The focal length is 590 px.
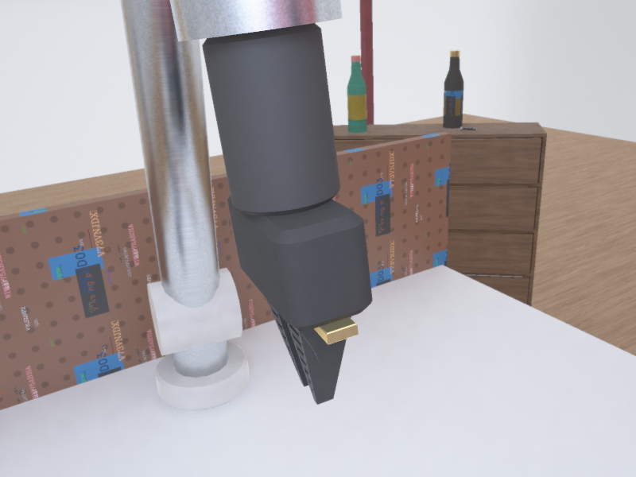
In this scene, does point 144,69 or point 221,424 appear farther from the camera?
point 221,424

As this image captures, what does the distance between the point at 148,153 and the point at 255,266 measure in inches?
15.36

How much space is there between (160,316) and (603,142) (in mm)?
4836

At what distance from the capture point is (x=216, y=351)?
2.527 feet

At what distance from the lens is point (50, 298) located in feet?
2.542

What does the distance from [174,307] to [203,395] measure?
0.400 feet

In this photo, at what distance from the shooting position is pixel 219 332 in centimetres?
75.0

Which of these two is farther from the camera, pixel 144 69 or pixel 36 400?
pixel 36 400

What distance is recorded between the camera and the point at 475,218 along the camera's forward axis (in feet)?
6.043

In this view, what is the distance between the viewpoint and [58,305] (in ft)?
2.568

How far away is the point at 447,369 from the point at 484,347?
0.083 metres

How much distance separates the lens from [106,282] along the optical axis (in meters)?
0.807

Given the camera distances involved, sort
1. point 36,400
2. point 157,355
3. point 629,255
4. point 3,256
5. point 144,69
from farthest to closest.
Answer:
point 629,255, point 157,355, point 36,400, point 3,256, point 144,69

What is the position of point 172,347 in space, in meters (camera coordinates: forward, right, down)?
(0.735, -0.180, 0.136)

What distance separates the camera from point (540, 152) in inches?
68.23

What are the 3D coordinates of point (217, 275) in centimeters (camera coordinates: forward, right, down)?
(73.9, -12.5, 4.6)

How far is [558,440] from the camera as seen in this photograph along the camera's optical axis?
679 mm

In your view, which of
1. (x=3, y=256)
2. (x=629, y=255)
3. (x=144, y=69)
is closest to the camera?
(x=144, y=69)

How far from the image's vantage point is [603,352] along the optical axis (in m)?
0.839

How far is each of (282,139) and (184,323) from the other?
0.517 meters

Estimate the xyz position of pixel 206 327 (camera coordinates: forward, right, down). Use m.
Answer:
(0.737, -0.139, 0.110)

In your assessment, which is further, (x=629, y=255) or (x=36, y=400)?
(x=629, y=255)

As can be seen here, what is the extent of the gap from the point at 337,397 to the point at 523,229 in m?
1.238
